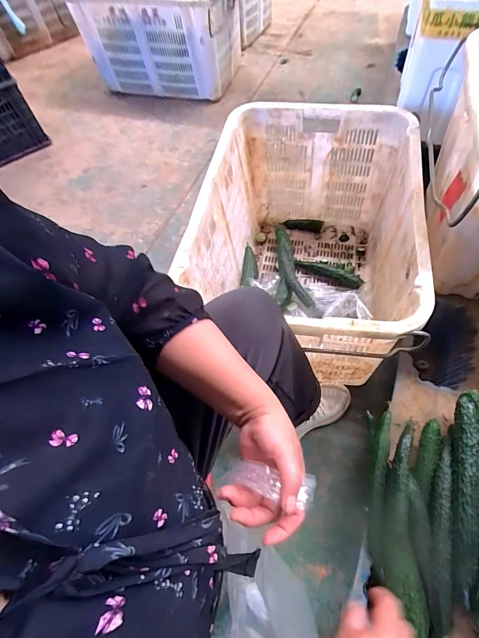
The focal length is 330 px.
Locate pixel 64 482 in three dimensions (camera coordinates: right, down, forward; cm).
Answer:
(-8.8, 8.5, 17.2)

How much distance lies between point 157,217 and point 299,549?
112.1 centimetres

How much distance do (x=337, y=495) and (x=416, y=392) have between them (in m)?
0.29

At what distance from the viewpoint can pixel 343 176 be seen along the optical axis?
3.373 ft

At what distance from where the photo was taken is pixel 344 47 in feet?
5.84

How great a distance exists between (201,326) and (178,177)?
1133mm

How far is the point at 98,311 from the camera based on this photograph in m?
0.25

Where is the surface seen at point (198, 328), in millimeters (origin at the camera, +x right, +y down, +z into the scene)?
(-42, 14, 367)

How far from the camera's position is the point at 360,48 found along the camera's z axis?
1804 millimetres

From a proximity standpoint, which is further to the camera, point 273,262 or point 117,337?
point 273,262

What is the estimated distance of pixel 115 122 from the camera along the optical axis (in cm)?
159.2

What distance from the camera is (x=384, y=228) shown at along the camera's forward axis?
0.93m

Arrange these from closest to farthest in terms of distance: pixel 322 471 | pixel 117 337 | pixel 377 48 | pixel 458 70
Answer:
pixel 117 337 < pixel 322 471 < pixel 458 70 < pixel 377 48

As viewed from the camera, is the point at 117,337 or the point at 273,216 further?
the point at 273,216

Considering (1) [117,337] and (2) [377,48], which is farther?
(2) [377,48]

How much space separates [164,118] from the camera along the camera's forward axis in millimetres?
1673

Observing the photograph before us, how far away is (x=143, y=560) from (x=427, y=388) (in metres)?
0.67

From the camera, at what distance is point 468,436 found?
502mm

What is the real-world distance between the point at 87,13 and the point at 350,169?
1179 mm

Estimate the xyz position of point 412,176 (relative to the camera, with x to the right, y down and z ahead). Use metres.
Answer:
(0.392, -0.314, 0.743)

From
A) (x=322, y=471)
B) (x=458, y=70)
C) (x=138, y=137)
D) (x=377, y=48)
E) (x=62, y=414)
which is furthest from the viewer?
(x=377, y=48)

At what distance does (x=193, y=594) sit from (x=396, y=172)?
1.00 m

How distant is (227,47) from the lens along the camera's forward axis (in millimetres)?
1387
